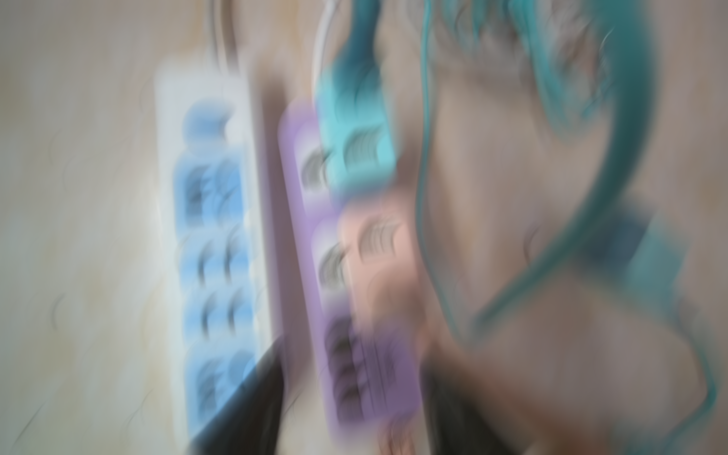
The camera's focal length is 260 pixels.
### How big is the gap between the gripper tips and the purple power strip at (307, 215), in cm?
~6.8 centimeters.

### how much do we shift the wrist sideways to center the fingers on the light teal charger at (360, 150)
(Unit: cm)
Right by 0.4 centimeters.

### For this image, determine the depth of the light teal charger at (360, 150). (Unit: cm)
~9.3 centimeters.

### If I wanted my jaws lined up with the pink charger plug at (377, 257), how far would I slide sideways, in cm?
Right by 0.9 centimeters.

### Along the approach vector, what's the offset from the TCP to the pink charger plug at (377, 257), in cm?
~1.1 centimeters.

